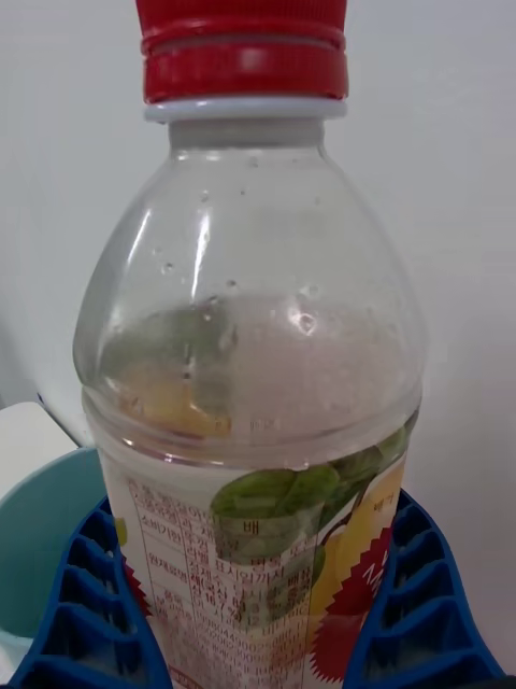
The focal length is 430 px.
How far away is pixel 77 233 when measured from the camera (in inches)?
15.79

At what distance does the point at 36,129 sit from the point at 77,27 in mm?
137

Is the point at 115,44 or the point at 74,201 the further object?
the point at 74,201

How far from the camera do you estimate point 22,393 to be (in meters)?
0.885

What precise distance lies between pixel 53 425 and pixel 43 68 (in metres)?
0.585

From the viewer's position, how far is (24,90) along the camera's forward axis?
1.242 ft

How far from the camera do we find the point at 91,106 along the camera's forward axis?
306 mm

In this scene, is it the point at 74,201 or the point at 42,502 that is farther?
the point at 74,201

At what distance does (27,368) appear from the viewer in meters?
0.777

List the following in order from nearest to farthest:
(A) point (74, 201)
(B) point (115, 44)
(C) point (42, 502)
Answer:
(B) point (115, 44) < (C) point (42, 502) < (A) point (74, 201)

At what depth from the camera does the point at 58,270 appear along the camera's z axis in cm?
48.1

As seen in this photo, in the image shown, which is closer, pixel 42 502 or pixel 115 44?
pixel 115 44

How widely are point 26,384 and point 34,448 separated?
18.5 cm

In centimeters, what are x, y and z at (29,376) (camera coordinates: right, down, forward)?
(-42.0, 5.3, 78.8)

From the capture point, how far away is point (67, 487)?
337 millimetres

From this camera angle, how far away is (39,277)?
542 mm

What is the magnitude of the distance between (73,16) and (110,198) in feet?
0.386

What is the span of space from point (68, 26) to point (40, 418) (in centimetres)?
66.2

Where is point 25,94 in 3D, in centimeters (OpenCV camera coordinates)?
(-20.8, -23.1, 37.9)

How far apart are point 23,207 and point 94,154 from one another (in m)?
0.221

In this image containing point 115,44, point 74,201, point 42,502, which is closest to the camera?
point 115,44

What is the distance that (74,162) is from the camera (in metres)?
0.354

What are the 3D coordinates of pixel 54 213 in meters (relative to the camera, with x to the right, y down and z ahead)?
(-0.203, -0.136, 0.427)
